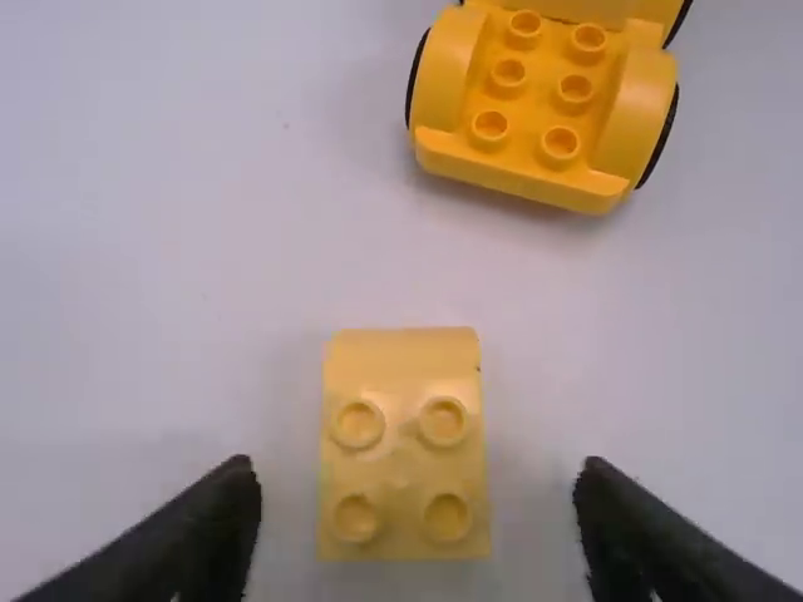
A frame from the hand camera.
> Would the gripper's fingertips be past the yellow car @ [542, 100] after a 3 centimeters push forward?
No.
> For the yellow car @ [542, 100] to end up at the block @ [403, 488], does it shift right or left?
left
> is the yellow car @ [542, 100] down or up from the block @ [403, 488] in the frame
up
